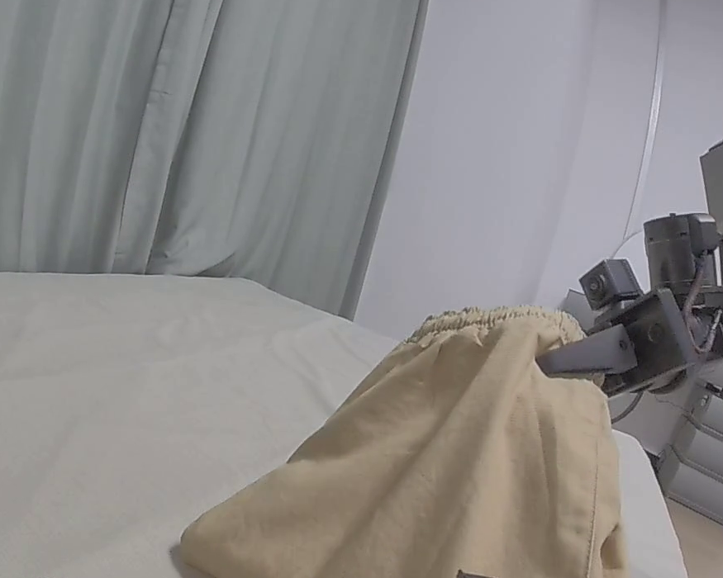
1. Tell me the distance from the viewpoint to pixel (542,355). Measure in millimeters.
approx. 259 mm
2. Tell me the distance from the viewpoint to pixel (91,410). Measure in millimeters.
approx. 381 mm
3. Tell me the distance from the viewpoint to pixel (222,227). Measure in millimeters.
approx. 1469 mm
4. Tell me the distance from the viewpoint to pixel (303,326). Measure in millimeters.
approx. 1101 mm
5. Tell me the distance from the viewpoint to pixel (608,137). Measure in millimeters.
approx. 2302 mm
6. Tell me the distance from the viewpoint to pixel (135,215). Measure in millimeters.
approx. 1168 mm
